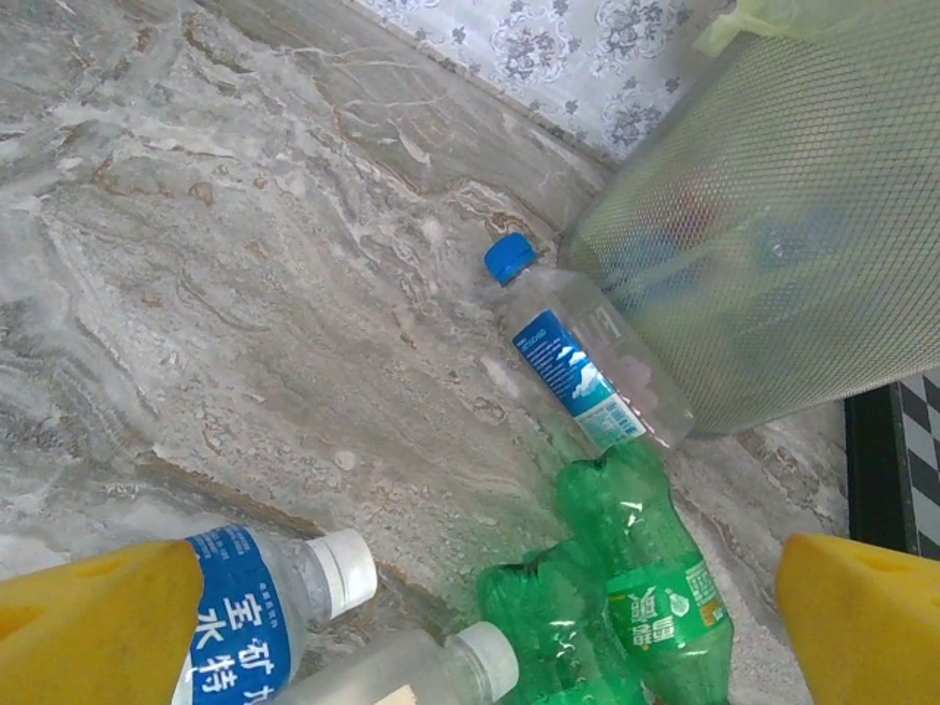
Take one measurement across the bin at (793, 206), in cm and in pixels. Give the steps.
Real size ≈ 23.1 cm
Opposite edges: (751, 33), (751, 425)
Size in pixels = 425 - 33 = 392 px
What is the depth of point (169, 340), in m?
0.272
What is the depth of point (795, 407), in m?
0.354
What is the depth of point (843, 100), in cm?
24.1
